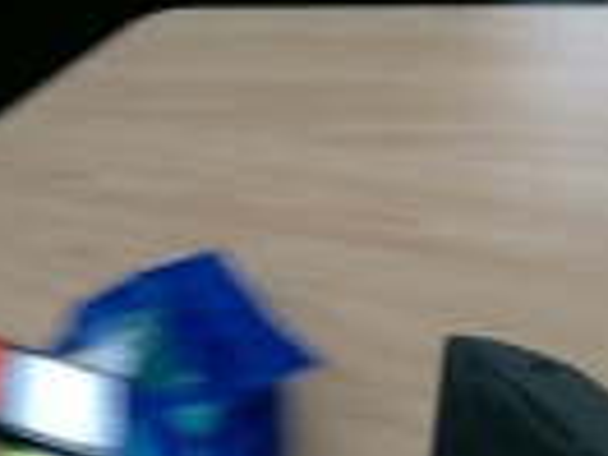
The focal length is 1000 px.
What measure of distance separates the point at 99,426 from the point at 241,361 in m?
0.149

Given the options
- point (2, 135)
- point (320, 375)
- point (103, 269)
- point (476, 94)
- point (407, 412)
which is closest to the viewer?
point (407, 412)

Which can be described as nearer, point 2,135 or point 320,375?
point 320,375

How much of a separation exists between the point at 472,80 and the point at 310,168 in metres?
0.090

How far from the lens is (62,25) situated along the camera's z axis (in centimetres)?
128.5

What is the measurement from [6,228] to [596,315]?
0.900 feet

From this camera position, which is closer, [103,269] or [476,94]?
[103,269]

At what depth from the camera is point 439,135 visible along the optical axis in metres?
0.463

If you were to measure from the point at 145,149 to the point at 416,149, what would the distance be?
14.1 cm

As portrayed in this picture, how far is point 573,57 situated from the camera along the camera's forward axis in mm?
499

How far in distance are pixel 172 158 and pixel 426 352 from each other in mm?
204

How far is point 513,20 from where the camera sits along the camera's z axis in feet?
1.785

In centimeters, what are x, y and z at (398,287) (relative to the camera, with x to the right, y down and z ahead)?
(3.2, 2.2, 37.8)

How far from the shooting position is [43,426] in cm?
14.5

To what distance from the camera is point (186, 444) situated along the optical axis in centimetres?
31.2

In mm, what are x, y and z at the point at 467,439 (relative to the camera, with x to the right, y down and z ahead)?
(13, 18, 86)

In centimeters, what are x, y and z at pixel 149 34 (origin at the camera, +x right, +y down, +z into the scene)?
(-10.1, -12.5, 65.9)

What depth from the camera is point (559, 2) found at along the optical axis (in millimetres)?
1811

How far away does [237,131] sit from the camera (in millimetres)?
511

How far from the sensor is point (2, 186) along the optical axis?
1.717 ft

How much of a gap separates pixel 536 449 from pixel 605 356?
10.35 inches

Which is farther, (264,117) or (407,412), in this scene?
(264,117)

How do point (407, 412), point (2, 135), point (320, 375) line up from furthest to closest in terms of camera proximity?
point (2, 135) > point (320, 375) > point (407, 412)
